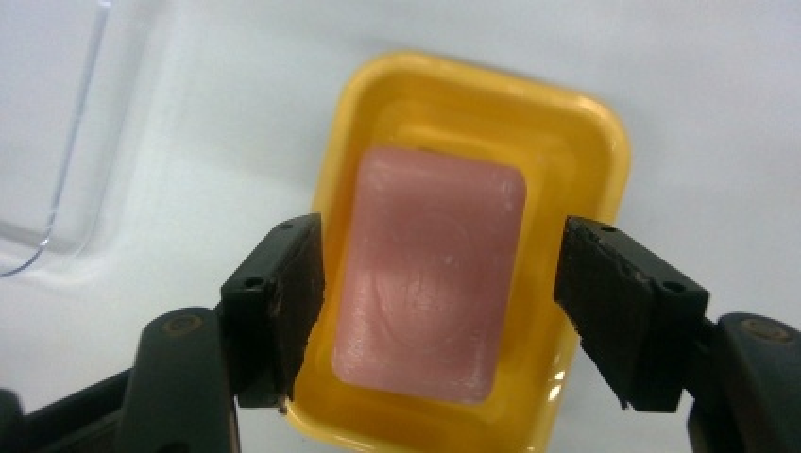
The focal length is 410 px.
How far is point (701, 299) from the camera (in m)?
0.065
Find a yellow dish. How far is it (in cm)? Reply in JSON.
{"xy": [424, 100], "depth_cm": 14.2}
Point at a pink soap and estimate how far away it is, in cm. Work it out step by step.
Position in the image: (437, 202)
Edge pixels: (406, 394), (446, 156)
Span in pixels = sqrt((446 - 406)**2 + (394 - 156)**2) = 241 px
Real span ~ 7.5 cm
Depth = focal length * real span / span in pixels = 410 * 7.5 / 241 = 12.8 cm
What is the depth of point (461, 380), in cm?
12.7
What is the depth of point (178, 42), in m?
0.166
